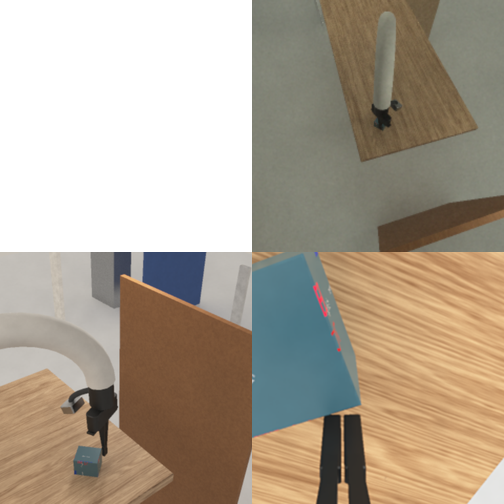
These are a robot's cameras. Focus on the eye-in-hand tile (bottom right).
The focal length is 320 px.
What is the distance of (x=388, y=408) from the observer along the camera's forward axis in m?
0.193

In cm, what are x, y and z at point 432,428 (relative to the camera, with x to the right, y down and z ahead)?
(3.3, 3.1, 20.4)

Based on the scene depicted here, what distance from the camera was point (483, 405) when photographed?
200mm

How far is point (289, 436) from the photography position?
19.5cm

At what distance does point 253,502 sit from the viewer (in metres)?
0.218

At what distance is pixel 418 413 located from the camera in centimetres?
19.7

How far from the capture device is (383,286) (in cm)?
15.8

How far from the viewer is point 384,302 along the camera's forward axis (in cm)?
16.2

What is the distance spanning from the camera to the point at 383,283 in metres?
0.157

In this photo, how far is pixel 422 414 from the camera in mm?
198
